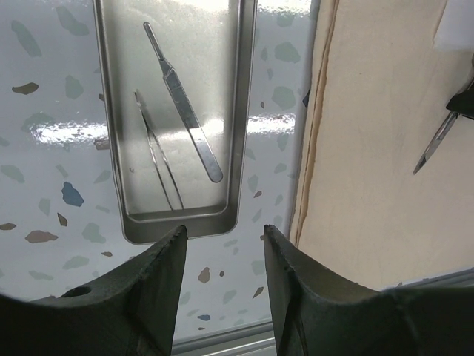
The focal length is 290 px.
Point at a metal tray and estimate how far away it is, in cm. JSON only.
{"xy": [204, 37], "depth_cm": 19.1}
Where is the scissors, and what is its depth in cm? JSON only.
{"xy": [461, 103], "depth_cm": 26.4}
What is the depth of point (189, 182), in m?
0.236
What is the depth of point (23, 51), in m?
0.167
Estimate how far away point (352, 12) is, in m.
0.207
